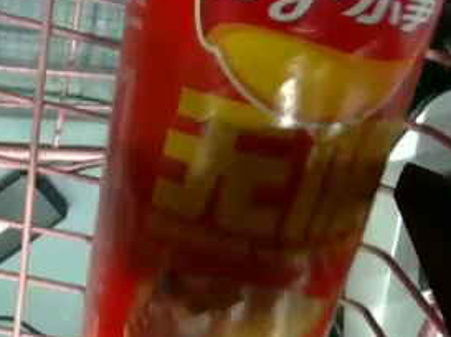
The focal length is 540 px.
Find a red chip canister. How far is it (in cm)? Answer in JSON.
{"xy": [268, 195], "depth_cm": 10.4}
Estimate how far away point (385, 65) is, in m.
0.097
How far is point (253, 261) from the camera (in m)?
0.109
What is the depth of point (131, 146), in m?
0.115
